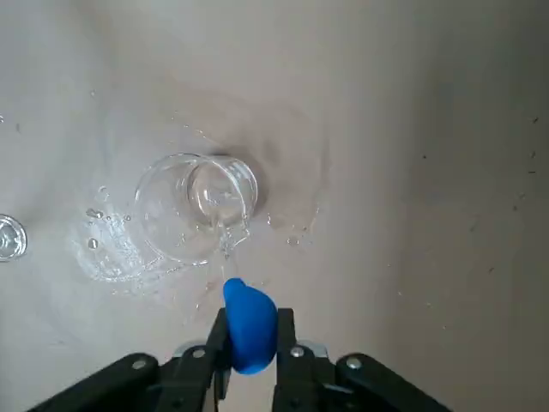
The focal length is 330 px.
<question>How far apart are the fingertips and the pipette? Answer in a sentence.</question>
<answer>The distance from the fingertips to the pipette is 26 mm.</answer>
